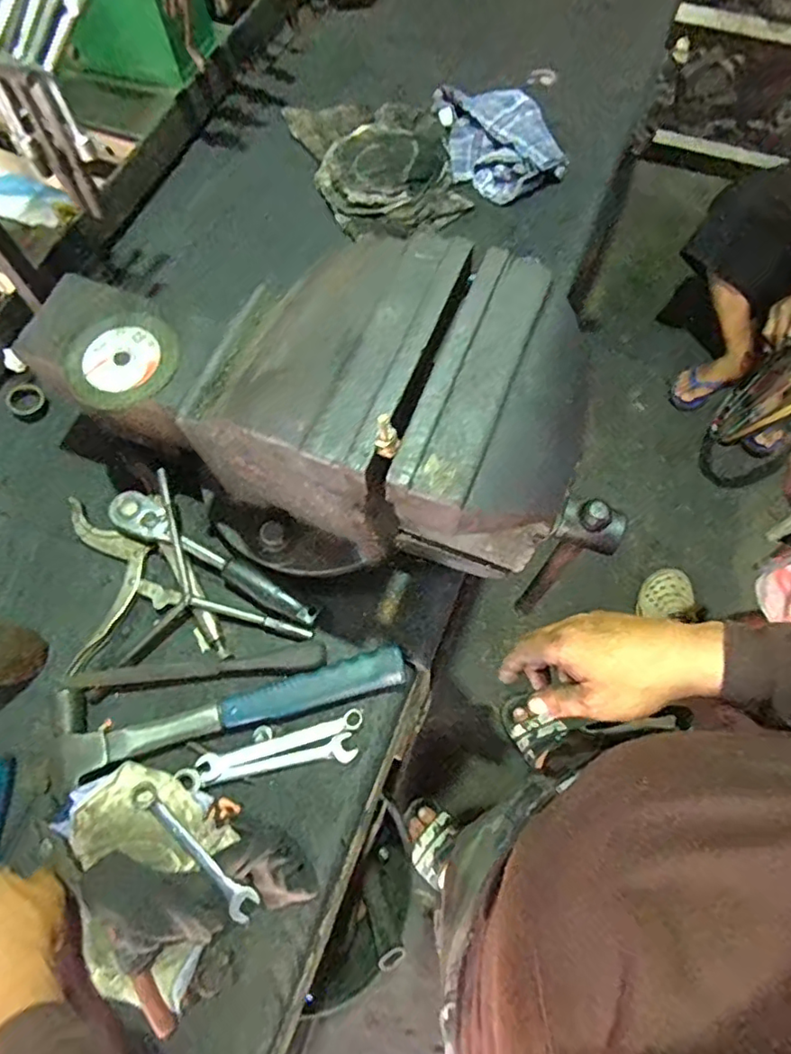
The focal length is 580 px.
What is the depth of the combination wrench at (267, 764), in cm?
54.7
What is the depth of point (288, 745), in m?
0.549
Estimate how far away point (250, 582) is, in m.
0.581
